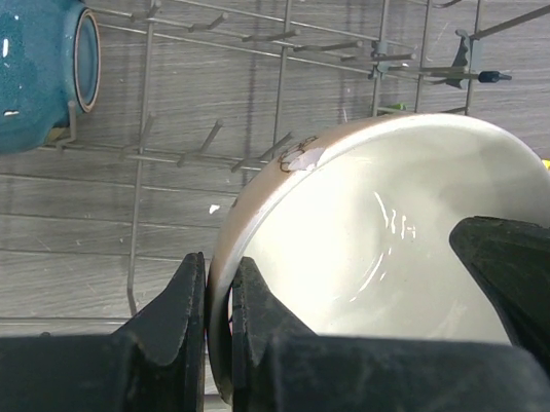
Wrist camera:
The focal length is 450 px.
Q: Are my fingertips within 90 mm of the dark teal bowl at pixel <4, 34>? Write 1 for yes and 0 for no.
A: 0
